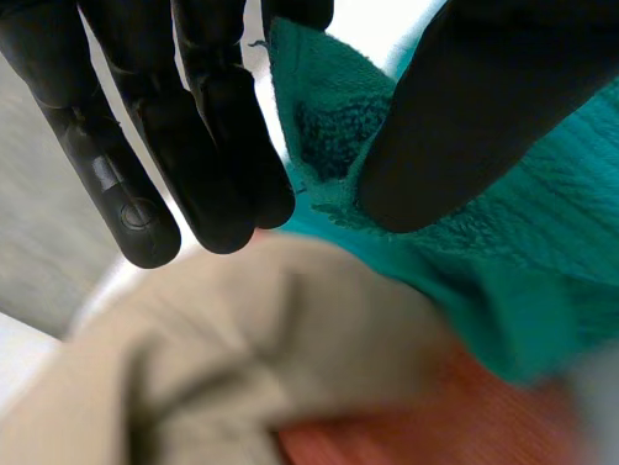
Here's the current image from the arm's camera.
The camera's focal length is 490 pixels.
Distance from camera: which is greater, the spot at pixel 25,127 or the spot at pixel 389,45? -> The spot at pixel 25,127.
Of the two, the spot at pixel 54,255 and the spot at pixel 4,349, which is closest to the camera? -> The spot at pixel 4,349.
Depth reading at the spot at pixel 32,195, in millimetres? -> 611 millimetres.
How far is the spot at pixel 27,371 from me, looking through this camera, in millimetres? -> 540 millimetres.
